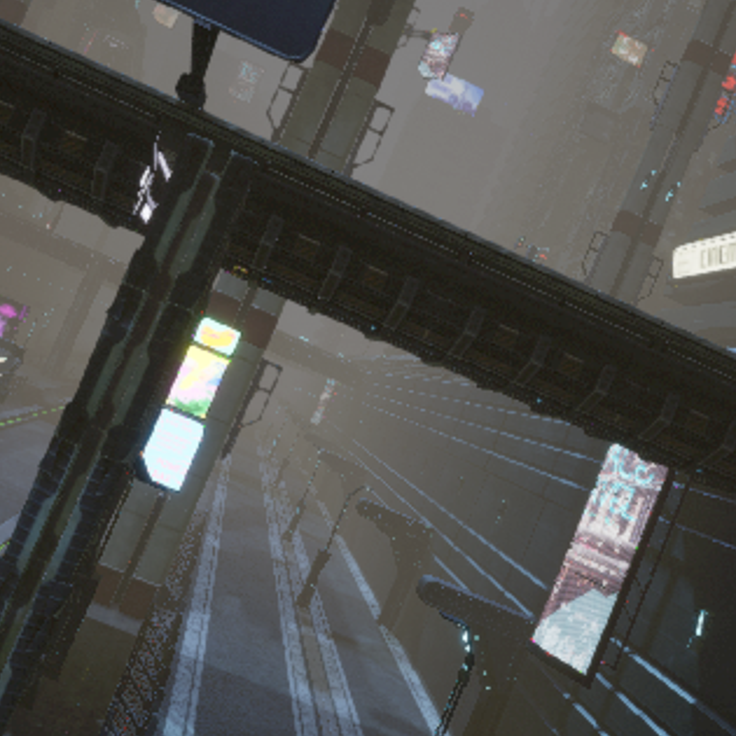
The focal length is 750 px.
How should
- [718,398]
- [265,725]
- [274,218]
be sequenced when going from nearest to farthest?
[274,218], [718,398], [265,725]

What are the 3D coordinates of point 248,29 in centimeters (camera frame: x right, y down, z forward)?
(-178, -497, 1072)

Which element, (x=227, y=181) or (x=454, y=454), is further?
(x=454, y=454)

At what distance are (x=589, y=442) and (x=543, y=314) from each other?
1142cm

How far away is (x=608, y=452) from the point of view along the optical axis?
22.8 metres

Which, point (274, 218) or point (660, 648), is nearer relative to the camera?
point (274, 218)

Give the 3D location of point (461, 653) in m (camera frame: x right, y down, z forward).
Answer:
(3.16, 10.04, 27.05)

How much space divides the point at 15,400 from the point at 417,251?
4520cm

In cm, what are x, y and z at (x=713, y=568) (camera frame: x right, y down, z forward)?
(728, 426, 1672)

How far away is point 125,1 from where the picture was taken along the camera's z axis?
7679cm

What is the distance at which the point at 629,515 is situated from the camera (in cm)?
2046

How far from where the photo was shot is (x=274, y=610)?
29420 millimetres

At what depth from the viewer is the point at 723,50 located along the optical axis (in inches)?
1460

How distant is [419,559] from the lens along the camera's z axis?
112ft

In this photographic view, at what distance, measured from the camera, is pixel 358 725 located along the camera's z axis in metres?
22.5

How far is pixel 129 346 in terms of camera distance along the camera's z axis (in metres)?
15.7

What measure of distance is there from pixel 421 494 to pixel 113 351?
1067 inches

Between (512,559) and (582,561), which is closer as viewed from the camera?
(582,561)

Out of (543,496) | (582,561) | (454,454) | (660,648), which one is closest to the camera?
(660,648)

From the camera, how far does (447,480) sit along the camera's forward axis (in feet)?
119

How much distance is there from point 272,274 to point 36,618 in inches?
294

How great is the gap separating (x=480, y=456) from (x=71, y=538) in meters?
22.1

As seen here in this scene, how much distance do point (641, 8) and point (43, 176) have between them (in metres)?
78.2
